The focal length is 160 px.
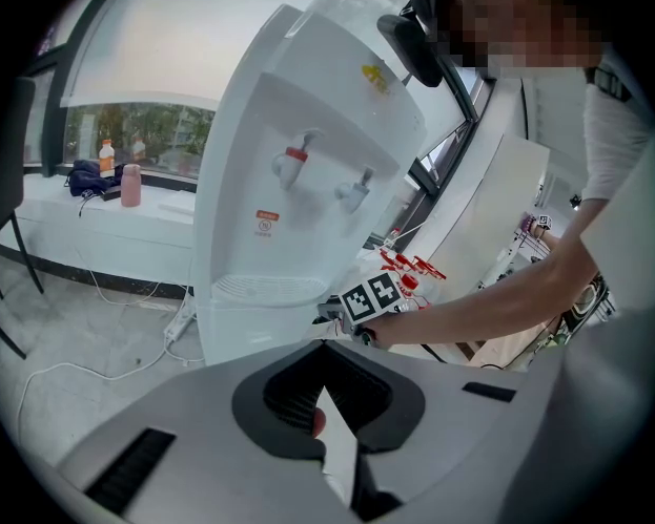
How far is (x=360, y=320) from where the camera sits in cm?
25.0

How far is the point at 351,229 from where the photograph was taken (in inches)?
12.11

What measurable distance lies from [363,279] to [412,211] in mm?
1396

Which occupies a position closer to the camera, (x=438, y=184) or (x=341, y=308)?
(x=341, y=308)

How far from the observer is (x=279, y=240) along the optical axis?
0.262m

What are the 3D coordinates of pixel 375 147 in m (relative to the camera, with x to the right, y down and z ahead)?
(0.070, -0.167, 0.195)

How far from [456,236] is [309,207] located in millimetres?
1312

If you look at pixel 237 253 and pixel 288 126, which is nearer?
pixel 288 126

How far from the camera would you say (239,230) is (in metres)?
0.217

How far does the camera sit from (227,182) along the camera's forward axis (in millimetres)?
155

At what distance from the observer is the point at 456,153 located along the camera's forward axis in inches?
38.50

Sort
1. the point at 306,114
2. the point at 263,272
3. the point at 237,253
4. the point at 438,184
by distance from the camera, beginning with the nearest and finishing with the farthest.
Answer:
the point at 306,114 → the point at 237,253 → the point at 263,272 → the point at 438,184

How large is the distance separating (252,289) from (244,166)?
19.2cm

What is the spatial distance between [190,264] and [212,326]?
0.357m

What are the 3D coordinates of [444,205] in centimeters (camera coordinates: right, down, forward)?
(99.3, -48.4, 112.2)

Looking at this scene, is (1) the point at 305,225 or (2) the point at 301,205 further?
(1) the point at 305,225

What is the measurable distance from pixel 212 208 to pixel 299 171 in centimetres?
10.9

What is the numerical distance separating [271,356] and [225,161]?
7.30 inches

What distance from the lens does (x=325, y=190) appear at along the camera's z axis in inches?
9.50

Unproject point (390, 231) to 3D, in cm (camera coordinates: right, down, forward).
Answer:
(63.2, -30.6, 150.5)

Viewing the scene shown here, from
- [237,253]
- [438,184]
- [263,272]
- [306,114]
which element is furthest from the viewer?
[438,184]

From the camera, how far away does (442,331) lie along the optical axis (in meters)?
0.194

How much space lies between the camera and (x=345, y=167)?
227 mm
